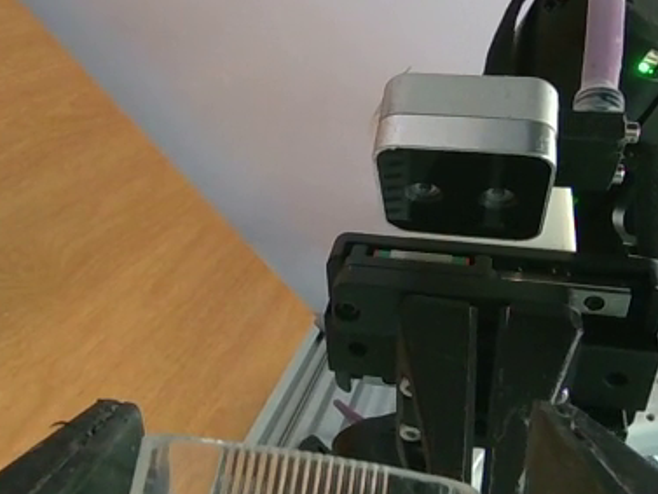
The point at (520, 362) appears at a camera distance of 180 millimetres.
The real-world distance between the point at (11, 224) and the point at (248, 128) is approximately 287 millimetres.
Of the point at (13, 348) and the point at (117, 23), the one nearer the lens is the point at (13, 348).
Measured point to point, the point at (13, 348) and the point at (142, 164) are 277 millimetres apart.
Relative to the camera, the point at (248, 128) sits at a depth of 749 millimetres.
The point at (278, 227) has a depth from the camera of 786 millimetres.
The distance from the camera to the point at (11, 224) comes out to 542 millimetres.
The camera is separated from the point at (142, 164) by 709 millimetres.
